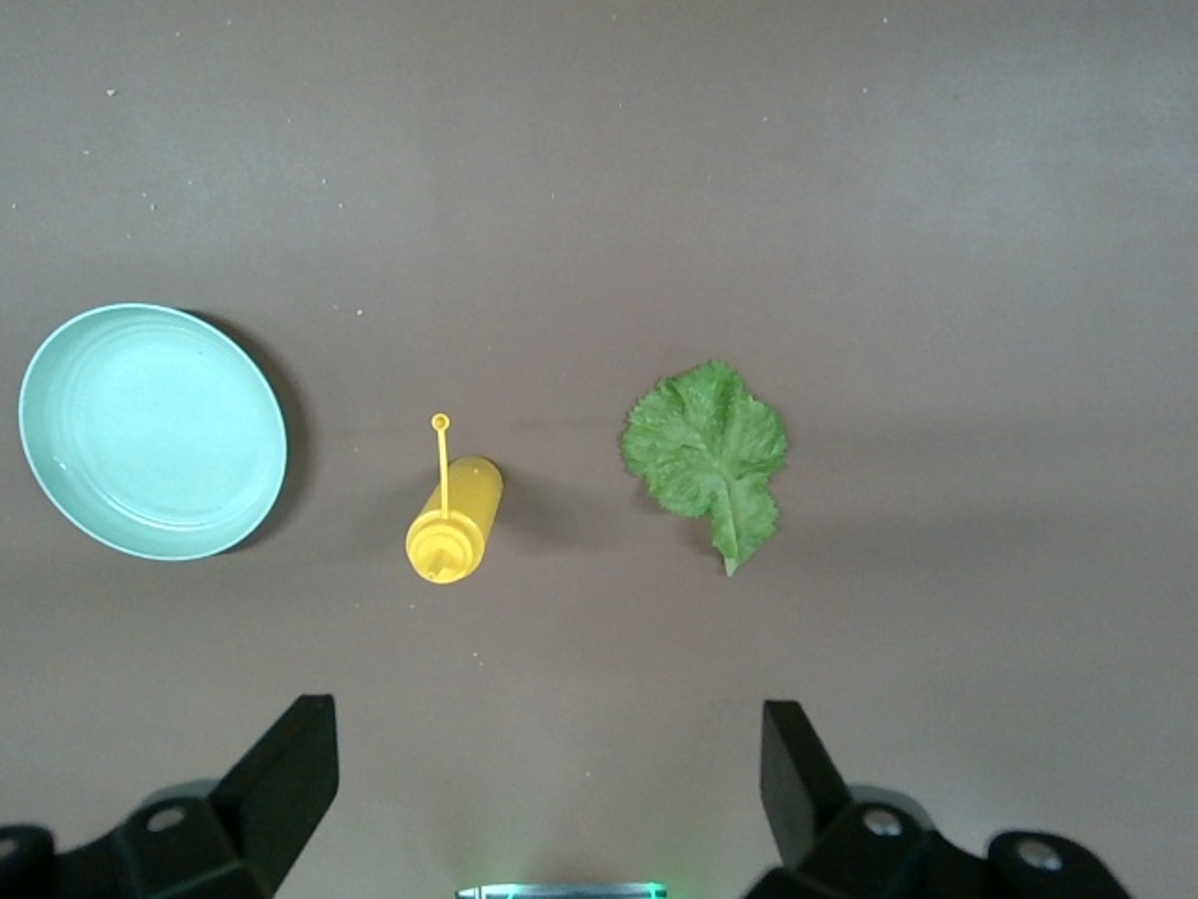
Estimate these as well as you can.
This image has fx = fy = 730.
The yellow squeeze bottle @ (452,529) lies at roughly 43.3 cm from the camera.
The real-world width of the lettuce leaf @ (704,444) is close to 14.1 cm.
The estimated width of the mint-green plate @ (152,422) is 19.9 cm.
